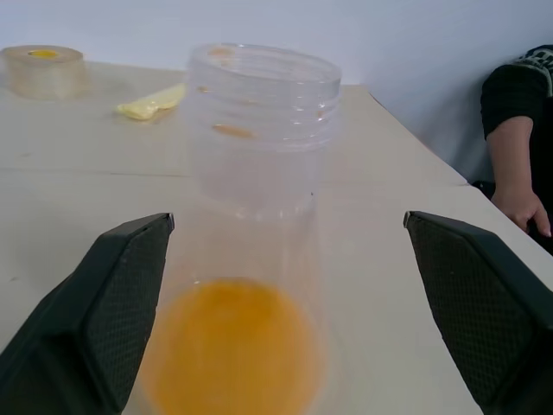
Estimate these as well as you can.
**Seen from the camera, which is farther off, point <167, 229> or point <486, 274>?**
Point <167, 229>.

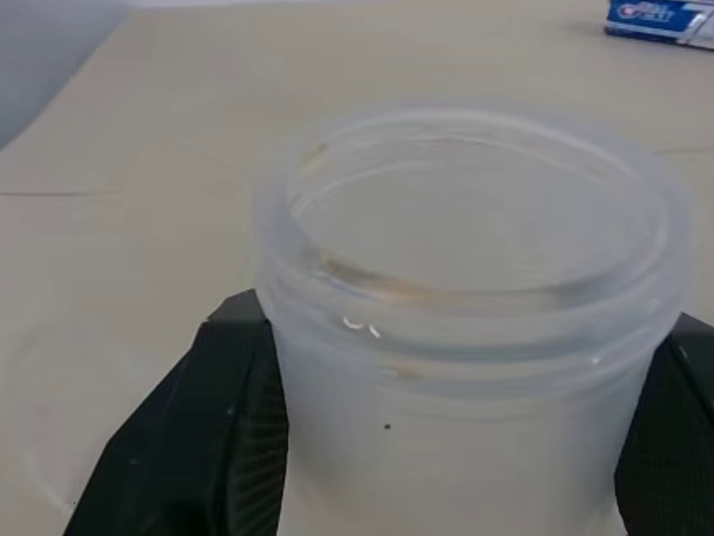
**Seen from the camera, which is farther off, point <577, 424> or point <636, 9>?**
Point <636, 9>.

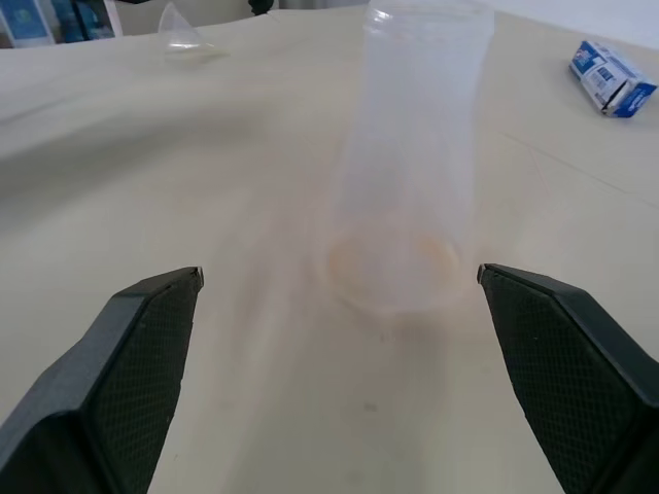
**Seen from the camera, which is farther off, point <583, 54> or point <584, 442>?**
Point <583, 54>.

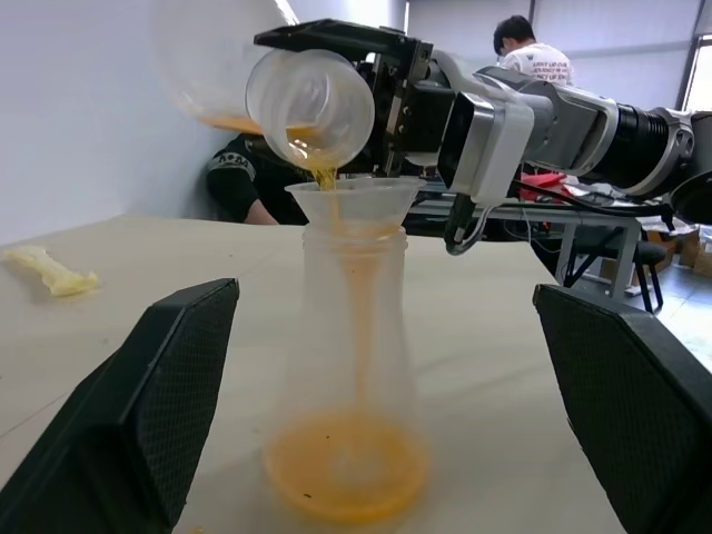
**Seen from the camera, which is farther off, point <336, 434> or the pale yellow packet at <45, 270>?**
The pale yellow packet at <45, 270>.

